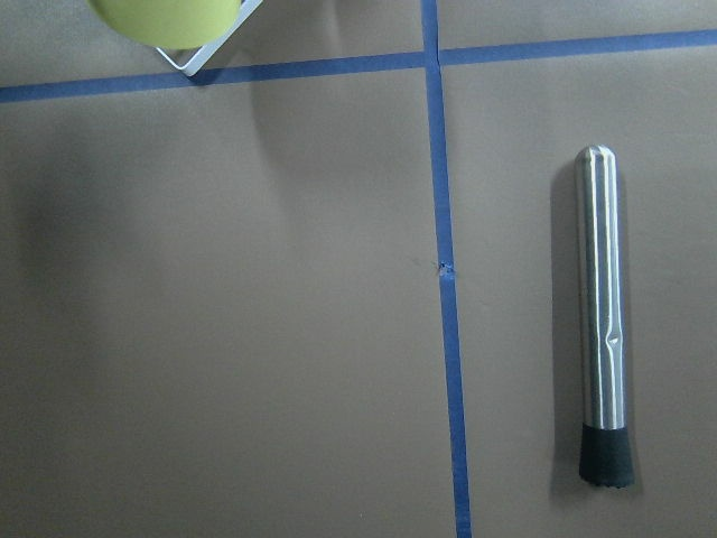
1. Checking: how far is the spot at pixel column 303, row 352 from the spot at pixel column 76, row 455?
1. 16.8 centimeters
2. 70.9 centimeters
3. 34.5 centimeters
1.
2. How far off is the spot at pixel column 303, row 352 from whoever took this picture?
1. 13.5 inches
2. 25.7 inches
1.
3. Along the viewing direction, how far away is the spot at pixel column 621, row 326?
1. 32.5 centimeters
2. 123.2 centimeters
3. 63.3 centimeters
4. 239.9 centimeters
1.
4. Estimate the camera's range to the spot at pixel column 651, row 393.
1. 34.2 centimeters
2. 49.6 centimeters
1.
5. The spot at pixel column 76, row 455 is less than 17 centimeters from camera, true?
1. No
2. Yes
1.
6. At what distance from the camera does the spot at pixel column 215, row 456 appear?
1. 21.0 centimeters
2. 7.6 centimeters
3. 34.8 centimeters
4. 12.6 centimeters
3.
